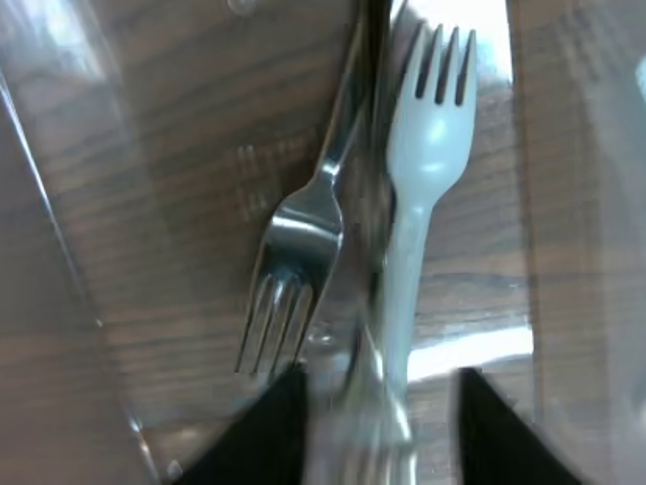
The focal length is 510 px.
To reach the pale plastic fork @ <429, 142>, the hand has to go right.
The approach depth from the fingertips to the pale plastic fork @ <429, 142> is about 71 mm.
The straight-line distance between the gripper tips and the metal fork @ <292, 259> is 82 mm.
The up/down move of the end effector in its own frame that lines it up with the pale plastic fork @ <429, 142> is 23 mm up.
